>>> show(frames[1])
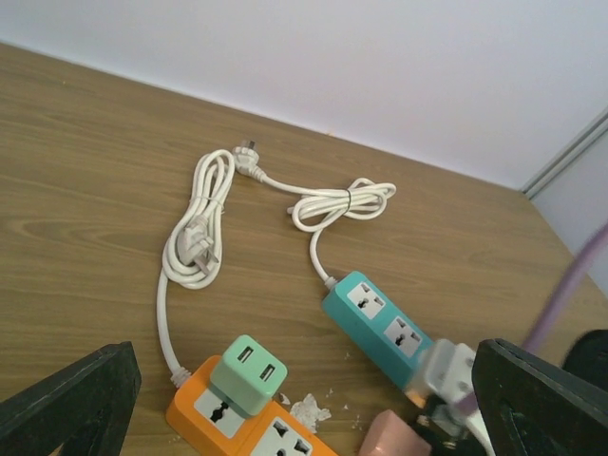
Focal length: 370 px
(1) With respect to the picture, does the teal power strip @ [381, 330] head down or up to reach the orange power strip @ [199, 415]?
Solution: down
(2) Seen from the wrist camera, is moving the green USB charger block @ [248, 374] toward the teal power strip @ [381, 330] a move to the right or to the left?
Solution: right
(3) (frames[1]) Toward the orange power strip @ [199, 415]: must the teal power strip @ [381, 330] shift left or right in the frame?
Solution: left
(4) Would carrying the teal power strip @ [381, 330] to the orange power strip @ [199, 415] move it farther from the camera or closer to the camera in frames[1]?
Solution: closer
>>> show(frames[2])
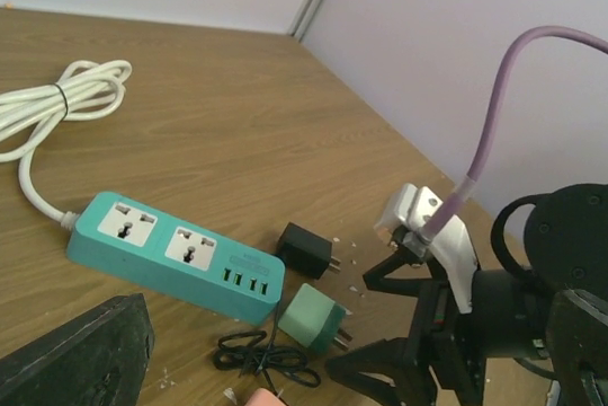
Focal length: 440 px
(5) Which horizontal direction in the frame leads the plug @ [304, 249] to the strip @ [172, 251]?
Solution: left
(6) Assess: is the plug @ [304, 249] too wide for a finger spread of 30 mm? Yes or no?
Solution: Yes
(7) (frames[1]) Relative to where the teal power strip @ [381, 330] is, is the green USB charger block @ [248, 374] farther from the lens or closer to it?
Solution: closer
